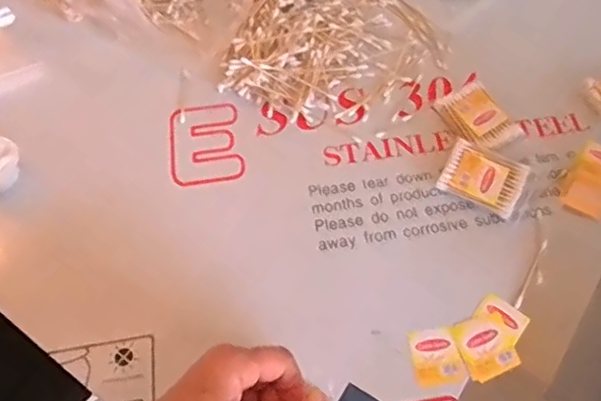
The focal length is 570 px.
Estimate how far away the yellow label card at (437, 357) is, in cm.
47.0
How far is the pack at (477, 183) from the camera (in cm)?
54.5
